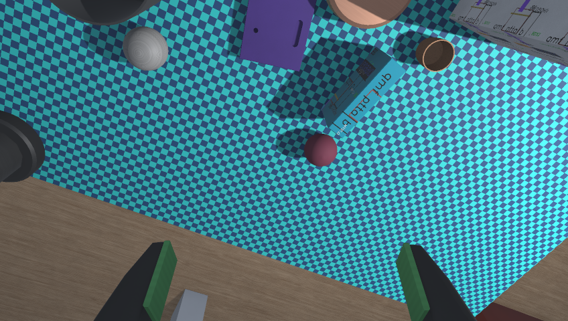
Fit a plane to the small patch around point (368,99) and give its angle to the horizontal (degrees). 0
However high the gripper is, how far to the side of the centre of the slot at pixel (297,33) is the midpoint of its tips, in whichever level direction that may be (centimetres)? 5.2
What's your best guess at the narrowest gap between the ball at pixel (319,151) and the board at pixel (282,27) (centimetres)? 7.7
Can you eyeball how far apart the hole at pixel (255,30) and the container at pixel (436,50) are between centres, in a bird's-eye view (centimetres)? 19.0
